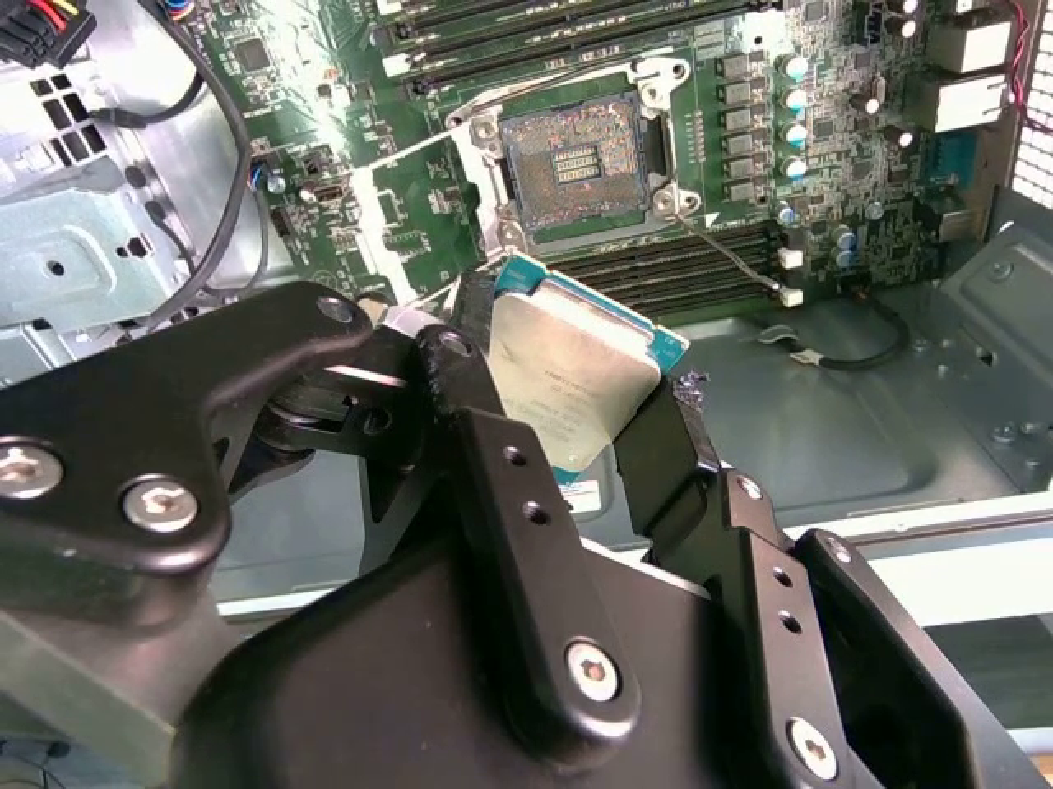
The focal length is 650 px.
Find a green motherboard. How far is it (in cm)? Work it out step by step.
Location: (598, 130)
Edge pixels: (262, 161), (969, 161)
Size in pixels = 969 - 262 = 707 px
Physical size ≈ 30.4 cm
Distance from the camera = focal length · physical size / size in pixels = 650 · 30.4 / 707 = 27.9 cm
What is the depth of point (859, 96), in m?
0.266
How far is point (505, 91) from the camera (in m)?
0.267
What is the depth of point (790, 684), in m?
0.073
